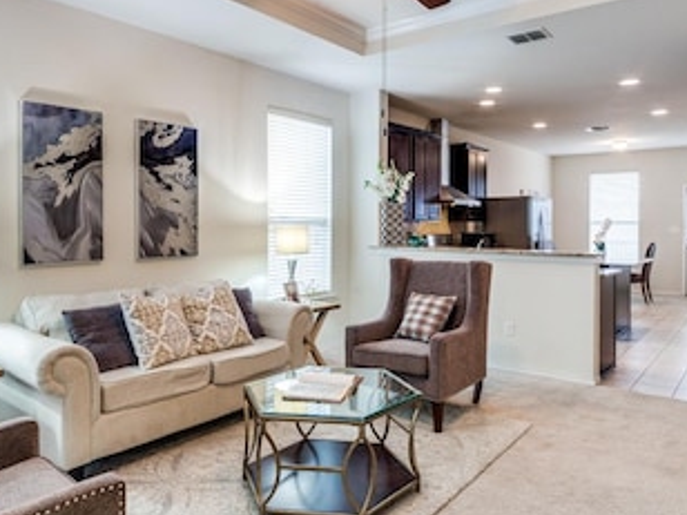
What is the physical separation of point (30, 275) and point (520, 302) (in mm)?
3658

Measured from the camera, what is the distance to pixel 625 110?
667 cm

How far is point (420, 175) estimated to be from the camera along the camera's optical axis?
6.65 meters

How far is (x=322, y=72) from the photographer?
5.03 metres

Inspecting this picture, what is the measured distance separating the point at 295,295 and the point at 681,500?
2.89 metres

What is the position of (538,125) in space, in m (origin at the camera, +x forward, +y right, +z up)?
(7.82, 2.70, 1.83)

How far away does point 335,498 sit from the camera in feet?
8.44

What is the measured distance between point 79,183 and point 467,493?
2.90 meters

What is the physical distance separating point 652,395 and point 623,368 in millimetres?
824

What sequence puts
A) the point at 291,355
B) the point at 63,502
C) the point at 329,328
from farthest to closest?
the point at 329,328
the point at 291,355
the point at 63,502

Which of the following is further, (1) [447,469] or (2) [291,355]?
(2) [291,355]

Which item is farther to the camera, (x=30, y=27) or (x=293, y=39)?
(x=293, y=39)

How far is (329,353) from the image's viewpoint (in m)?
5.73

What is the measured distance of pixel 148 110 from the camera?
4080mm

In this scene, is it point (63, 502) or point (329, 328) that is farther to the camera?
point (329, 328)

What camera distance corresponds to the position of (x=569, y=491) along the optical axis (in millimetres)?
2774

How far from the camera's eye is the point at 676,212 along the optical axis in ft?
32.7

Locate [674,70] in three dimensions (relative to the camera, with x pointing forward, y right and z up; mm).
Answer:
(4859, 2886, 1637)

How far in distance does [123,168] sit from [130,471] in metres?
1.97

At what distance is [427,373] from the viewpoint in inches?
140

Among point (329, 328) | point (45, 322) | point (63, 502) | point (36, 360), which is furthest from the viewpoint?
point (329, 328)

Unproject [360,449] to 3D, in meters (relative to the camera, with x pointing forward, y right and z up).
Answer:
(3.07, 0.09, -0.98)

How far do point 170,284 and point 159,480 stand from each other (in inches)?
64.0
